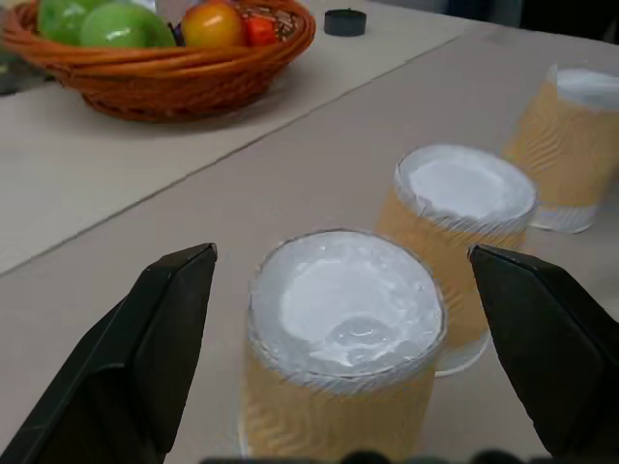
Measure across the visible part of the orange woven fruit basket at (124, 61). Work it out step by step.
Actual span ≈ 19.6 cm
Endpoints: (31, 62), (291, 60)
Span in pixels = √((291 - 31)² + (62 - 60)²) = 260 px
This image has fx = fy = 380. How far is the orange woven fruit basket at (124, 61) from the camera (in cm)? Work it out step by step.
Depth = focal length · actual span / span in pixels = 380 · 19.6 / 260 = 28.6 cm
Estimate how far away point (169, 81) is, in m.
0.28
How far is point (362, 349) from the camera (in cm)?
9.2
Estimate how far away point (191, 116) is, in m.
0.33
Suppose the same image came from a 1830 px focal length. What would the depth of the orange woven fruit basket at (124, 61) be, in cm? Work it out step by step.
Depth = focal length · actual span / span in pixels = 1830 · 19.6 / 260 = 138.0 cm
